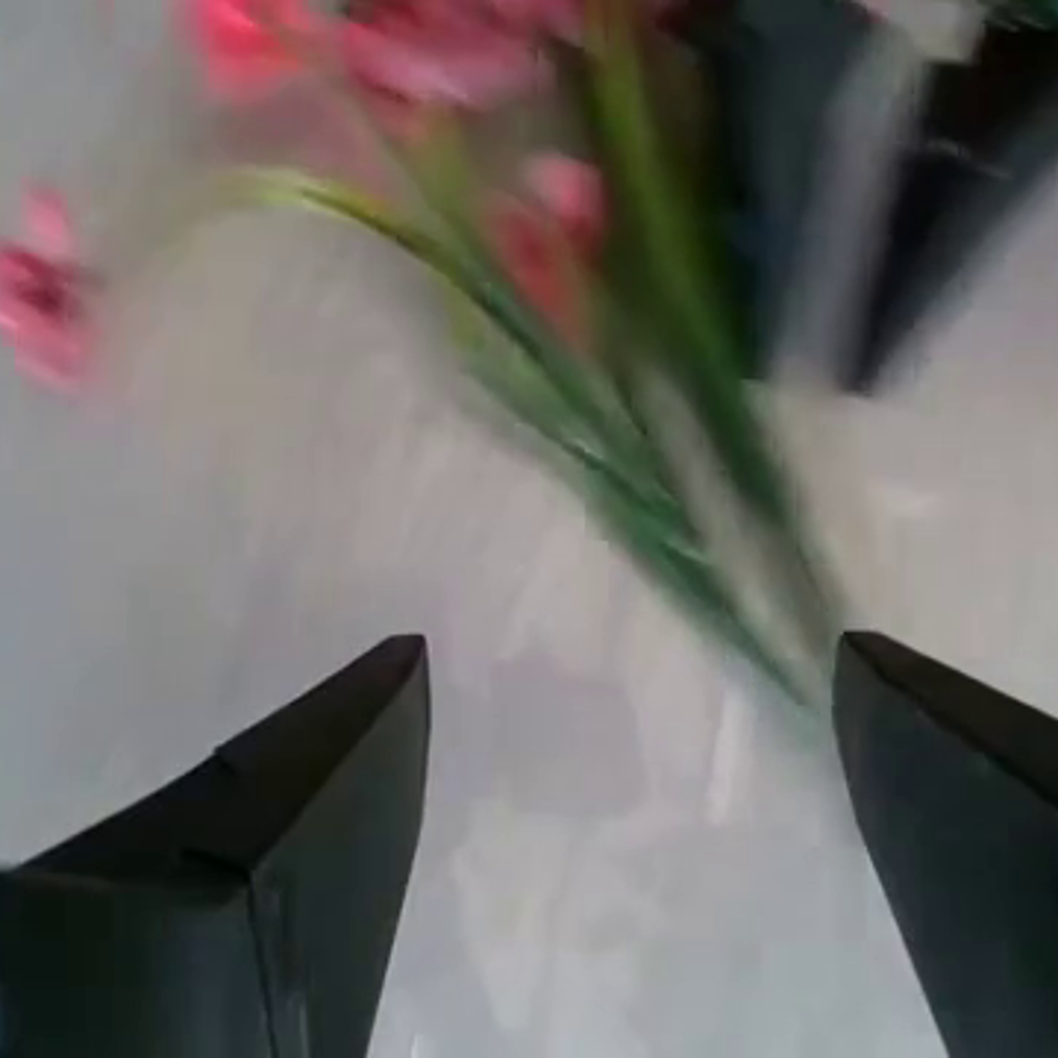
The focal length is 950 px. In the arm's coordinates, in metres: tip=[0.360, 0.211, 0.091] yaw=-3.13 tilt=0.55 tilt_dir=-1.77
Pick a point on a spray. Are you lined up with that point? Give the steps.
Spray: at (568, 324)
Spot straight below the gripper: (532, 690)
Gap right in the picture ≈ 0.007 m
Gap up in the picture ≈ 0.078 m
Picture right, in the arm's axes = (cos(yaw), sin(yaw)) = (cos(-3.13), sin(-3.13)) = (-1.000, -0.012)
Picture up, in the arm's axes = (-sin(yaw), cos(yaw)) = (0.012, -1.000)
Move = gap right · picture right + gap up · picture up = 0.007 · (-1.000, -0.012) + 0.078 · (0.012, -1.000) = (-0.006, -0.078) m
New position = tip + move = (0.360, 0.211) + (-0.006, -0.078) = (0.354, 0.133) m
Length of the move = √((-0.006)² + (-0.078)²) = 0.078 m
Lined up (within 0.02 m)? 0.078 ≥ 0.02, so no
